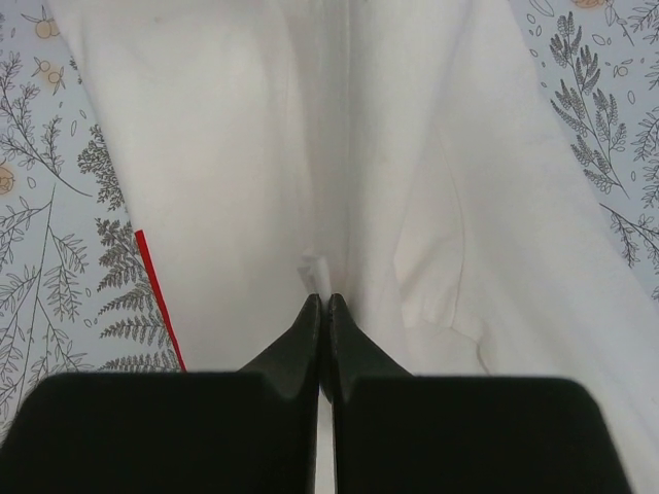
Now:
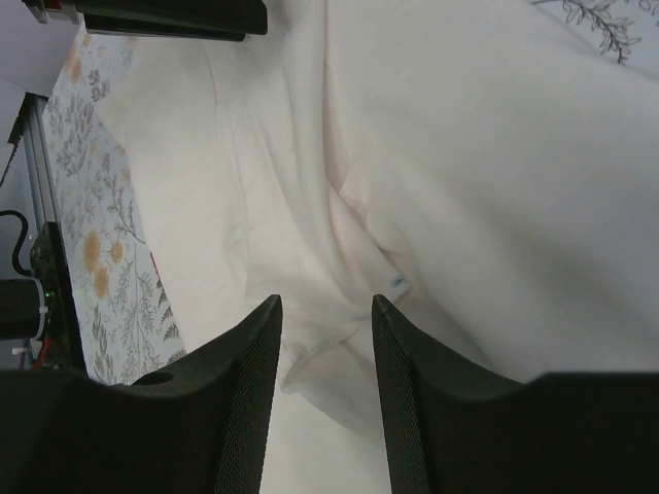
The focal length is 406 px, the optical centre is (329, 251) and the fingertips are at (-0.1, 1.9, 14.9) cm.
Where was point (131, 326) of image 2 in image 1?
[16, 301]
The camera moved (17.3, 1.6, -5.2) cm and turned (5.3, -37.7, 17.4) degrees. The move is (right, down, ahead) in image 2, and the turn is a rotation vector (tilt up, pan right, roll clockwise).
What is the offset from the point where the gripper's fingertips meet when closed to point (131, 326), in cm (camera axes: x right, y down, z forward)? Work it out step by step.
In image 1: (16, 301)
Lens distortion: small
With the camera's turn undone = (16, 301) rotated by (-5.3, 37.7, -17.4) degrees = (352, 365)
Shift in x = 352 − 131 = 221 px
Pixels from centre = 352 − 329 = 23 px
Depth = (focal length × move right − pixels from centre × move ahead) ÷ shift = (406 × 17.3 − 23 × (-5.2)) ÷ 221 = (7023.8 − (-119.6)) ÷ 221 = 7143.4 ÷ 221 = 32.3 cm
Right of the camera ≈ -16.0 cm
Down from the camera ≈ 6.0 cm
Offset = (right, down, depth) − fingertips = (-16.0, 6.0, 32.3) − (-0.1, 1.9, 14.9) = (-15.9, 4.1, 17.4) cm
Between the fingers? no
